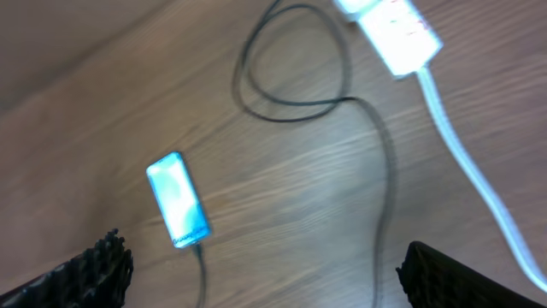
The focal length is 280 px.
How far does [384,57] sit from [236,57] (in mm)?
238

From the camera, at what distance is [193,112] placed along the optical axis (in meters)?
0.495

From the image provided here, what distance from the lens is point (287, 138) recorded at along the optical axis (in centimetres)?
43.8

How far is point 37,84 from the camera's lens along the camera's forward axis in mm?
624

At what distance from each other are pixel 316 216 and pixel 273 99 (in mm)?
194

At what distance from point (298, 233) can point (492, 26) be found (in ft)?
1.269

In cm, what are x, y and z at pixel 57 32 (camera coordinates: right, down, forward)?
(-40.0, -22.5, 51.4)

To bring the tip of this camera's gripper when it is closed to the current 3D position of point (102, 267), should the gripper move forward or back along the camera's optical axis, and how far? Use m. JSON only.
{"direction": "back", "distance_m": 0.018}

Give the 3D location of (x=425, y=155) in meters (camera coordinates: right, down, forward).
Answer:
(0.210, 0.004, 0.376)

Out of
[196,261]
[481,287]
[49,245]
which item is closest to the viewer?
[481,287]

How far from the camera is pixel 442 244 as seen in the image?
363 mm

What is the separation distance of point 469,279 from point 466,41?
0.412 metres

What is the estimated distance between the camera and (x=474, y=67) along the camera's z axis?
0.364 m

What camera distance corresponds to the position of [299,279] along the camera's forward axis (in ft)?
1.369

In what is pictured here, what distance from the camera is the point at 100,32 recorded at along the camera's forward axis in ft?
1.795

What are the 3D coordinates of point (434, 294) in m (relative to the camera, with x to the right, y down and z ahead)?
(0.048, 0.042, 0.081)

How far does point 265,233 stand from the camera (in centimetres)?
43.8

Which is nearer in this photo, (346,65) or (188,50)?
(346,65)

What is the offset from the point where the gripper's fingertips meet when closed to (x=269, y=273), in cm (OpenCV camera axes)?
(-0.2, 15.4, 33.7)

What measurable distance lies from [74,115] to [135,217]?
10.55 inches

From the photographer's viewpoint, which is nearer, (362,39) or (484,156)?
(484,156)

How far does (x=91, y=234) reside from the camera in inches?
21.61

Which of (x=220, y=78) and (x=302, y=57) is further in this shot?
(x=220, y=78)

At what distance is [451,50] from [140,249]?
598 millimetres

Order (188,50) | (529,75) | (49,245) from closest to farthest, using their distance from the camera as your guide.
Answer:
(529,75) → (188,50) → (49,245)

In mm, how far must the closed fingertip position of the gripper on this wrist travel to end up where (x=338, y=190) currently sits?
330

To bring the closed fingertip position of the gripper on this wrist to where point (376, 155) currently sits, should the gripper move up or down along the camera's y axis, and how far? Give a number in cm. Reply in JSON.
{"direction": "up", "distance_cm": 3.1}
